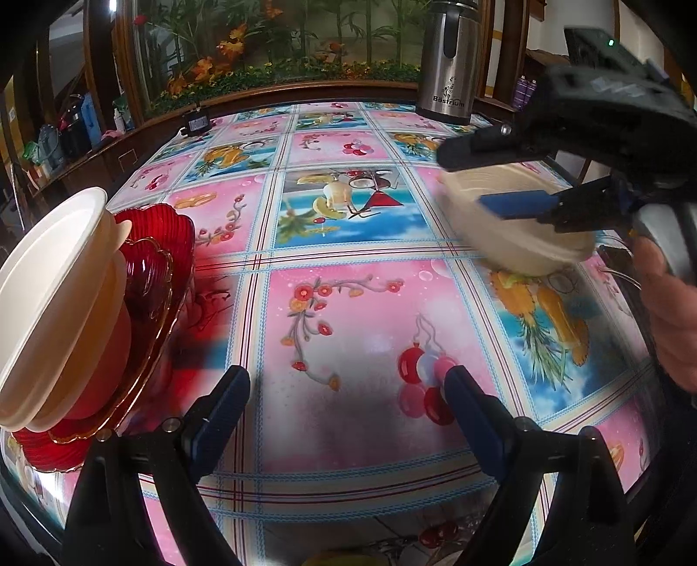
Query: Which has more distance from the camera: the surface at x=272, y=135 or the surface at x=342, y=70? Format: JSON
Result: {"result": "surface at x=342, y=70"}
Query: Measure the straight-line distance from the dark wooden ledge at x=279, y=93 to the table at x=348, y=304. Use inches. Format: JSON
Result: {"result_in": 48.9}
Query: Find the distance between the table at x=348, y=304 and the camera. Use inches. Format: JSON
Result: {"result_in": 6.3}
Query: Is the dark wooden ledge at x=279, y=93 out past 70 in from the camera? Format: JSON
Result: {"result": false}
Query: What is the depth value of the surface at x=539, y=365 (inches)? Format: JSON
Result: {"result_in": 5.1}
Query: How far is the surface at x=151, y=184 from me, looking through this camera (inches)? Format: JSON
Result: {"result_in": 11.3}
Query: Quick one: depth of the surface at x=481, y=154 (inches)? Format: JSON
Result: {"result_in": 4.5}
